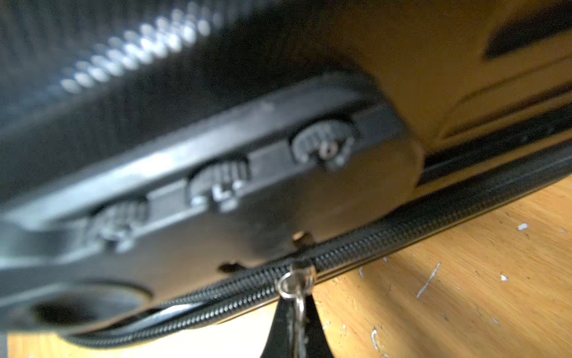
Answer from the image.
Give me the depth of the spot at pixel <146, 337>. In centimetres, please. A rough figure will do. I'd estimate 9 cm.
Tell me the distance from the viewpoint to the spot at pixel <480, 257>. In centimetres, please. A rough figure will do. Somewhere near 15 cm.
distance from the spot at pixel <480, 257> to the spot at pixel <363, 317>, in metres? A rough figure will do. ~0.10 m
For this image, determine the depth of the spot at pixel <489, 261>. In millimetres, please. Estimated at 151 mm.
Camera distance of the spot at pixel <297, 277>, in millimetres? About 82 mm.
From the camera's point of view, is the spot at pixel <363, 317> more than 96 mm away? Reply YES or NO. YES
